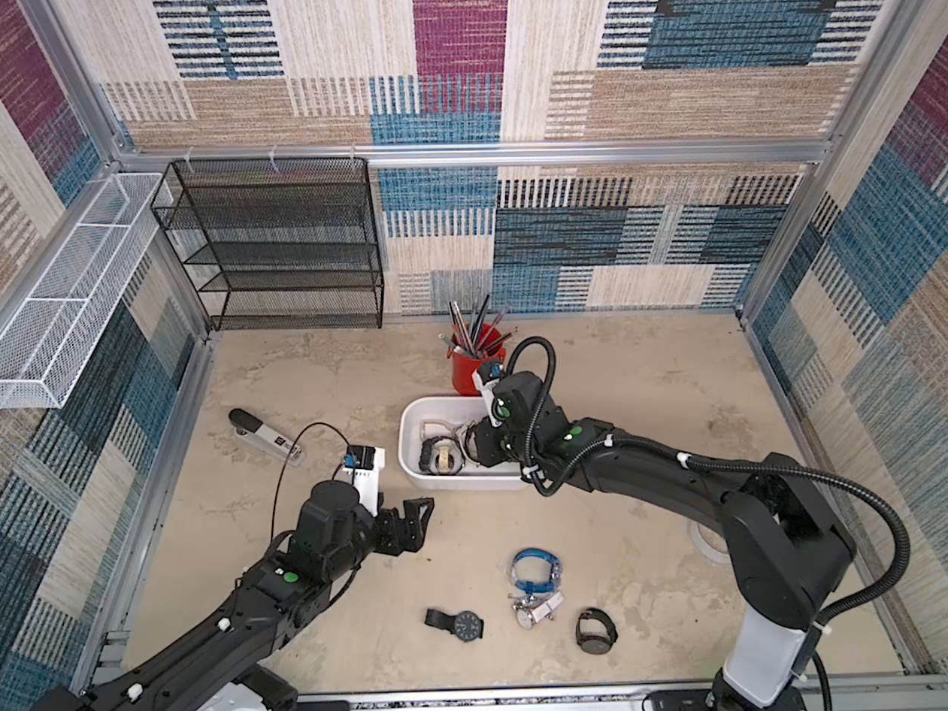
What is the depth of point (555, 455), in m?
0.671
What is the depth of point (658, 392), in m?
1.117
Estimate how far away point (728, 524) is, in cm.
48.5
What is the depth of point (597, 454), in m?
0.634
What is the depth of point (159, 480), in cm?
103.9
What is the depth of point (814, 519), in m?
0.499
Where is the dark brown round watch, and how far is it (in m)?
(594, 643), 0.797 m
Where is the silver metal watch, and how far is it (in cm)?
(529, 611), 81.6 cm
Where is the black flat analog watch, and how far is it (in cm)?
(466, 625), 82.9 cm
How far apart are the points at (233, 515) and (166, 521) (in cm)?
11.2
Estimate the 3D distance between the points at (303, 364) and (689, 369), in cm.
78.1
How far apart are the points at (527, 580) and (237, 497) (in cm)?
50.2
